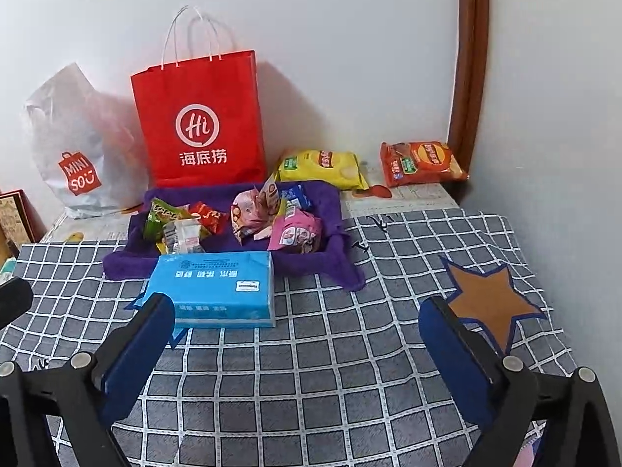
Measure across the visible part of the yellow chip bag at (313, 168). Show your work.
Physical size ~ 16.3 cm
Edges: (279, 166), (359, 172)
Apparent size = sqrt((359 - 279)**2 + (172 - 166)**2) = 80 px
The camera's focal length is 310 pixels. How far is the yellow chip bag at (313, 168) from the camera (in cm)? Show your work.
Distance from the camera = focal length * physical size / apparent size = 310 * 16.3 / 80 = 63.2 cm
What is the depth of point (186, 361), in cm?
30.9
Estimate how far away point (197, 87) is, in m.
0.482
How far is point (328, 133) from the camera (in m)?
0.674
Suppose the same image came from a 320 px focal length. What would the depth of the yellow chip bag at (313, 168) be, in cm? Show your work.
Distance from the camera = focal length * physical size / apparent size = 320 * 16.3 / 80 = 65.2 cm
